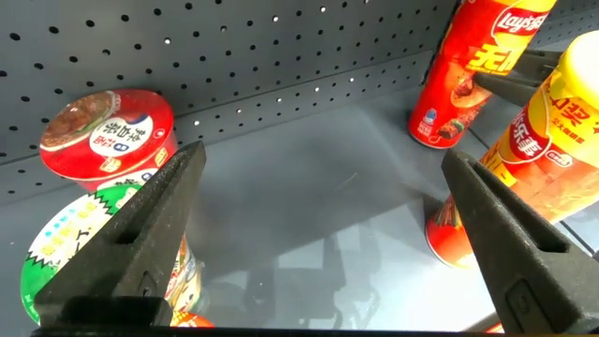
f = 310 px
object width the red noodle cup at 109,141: 10.1 centimeters
